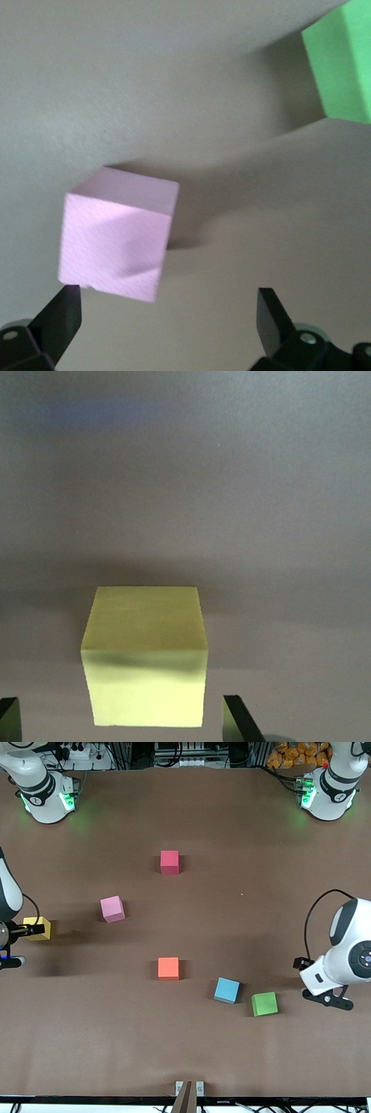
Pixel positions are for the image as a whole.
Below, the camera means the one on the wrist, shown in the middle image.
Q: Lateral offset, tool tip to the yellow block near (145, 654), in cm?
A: 1.1 centimetres right
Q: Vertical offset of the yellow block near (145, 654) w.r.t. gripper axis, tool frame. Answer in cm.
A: 2.0 centimetres up
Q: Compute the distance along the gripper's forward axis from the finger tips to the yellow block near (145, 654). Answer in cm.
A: roughly 0.7 centimetres
